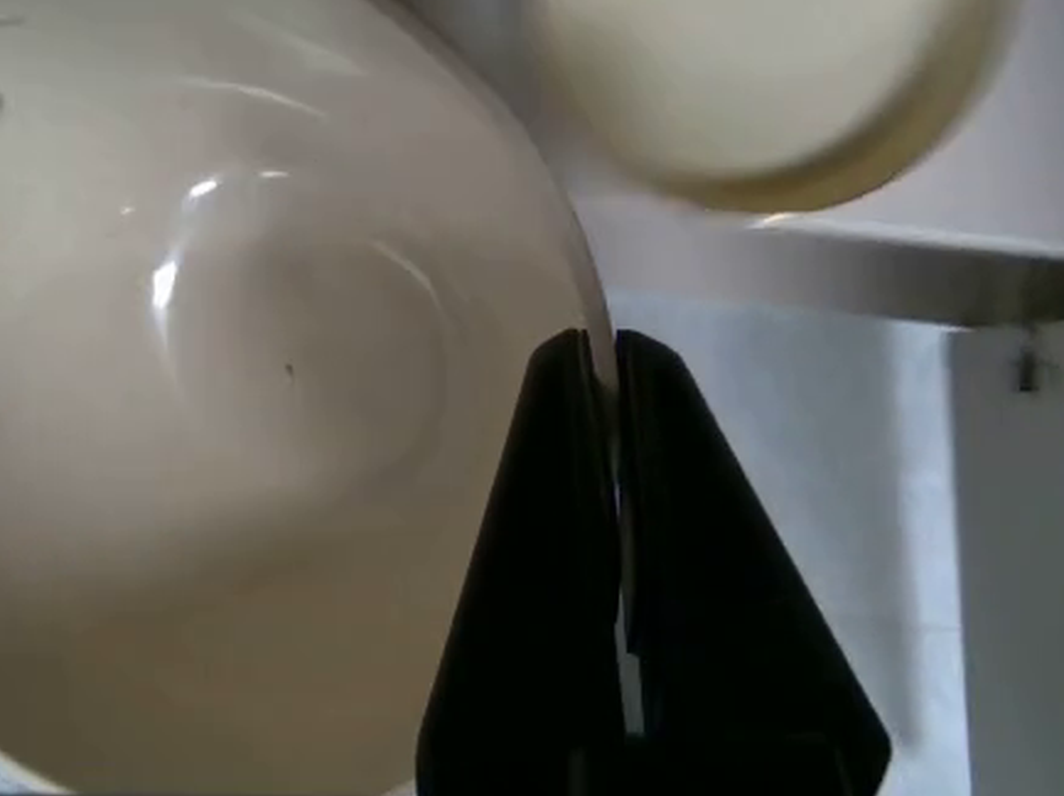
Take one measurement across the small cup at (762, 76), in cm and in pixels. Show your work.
True size ≈ 16.0 cm
Endpoints: (541, 76), (991, 76)
Apparent size = 991 - 541 = 450 px
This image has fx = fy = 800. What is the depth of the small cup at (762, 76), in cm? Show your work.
Distance = focal length × true size / apparent size = 800 × 16.0 / 450 = 28.4 cm
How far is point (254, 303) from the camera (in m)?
0.18
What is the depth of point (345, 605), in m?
0.18
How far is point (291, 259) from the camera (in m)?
0.18
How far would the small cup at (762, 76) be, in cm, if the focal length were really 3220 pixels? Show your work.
Distance = focal length × true size / apparent size = 3220 × 16.0 / 450 = 114.5 cm
